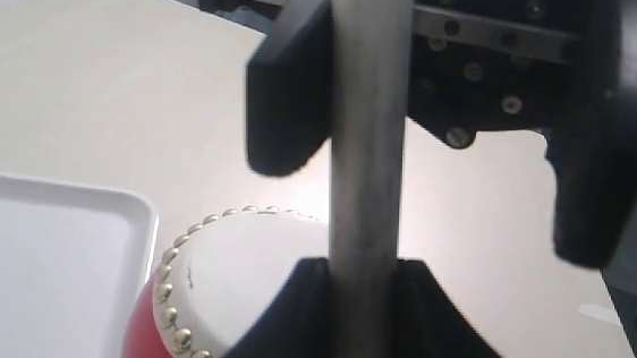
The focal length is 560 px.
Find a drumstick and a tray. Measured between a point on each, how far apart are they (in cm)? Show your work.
Drumstick: at (365, 108), depth ~ 9.3 cm
Tray: at (68, 279), depth ~ 35.9 cm
Gap in the image plane ~ 20.7 cm
Depth gap = 35.9 - 9.3 = 26.6 cm
Straight-line distance = sqrt(gap in the image plane**2 + depth gap**2) = sqrt(20.7**2 + 26.6**2) = 33.7 cm
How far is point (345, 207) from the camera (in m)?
0.099
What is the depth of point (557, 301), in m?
0.511
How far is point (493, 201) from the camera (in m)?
0.631
